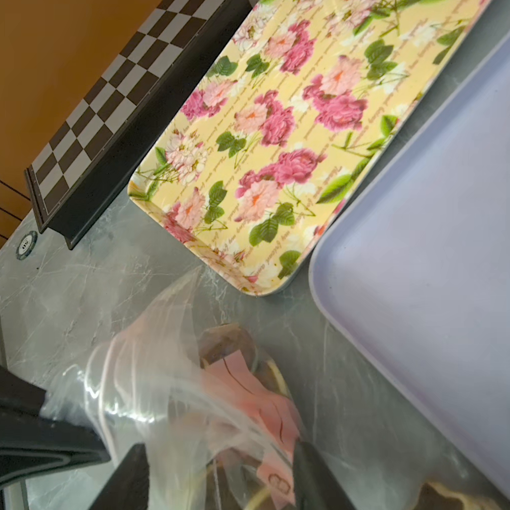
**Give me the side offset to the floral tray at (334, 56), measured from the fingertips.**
0.087 meters right to line up with the floral tray at (334, 56).

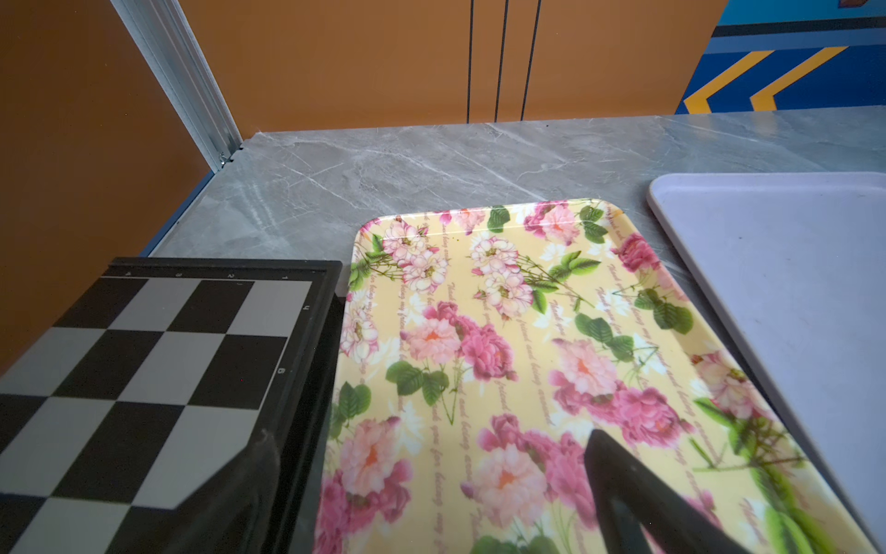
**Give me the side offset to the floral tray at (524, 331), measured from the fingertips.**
0.057 meters right to line up with the floral tray at (524, 331).

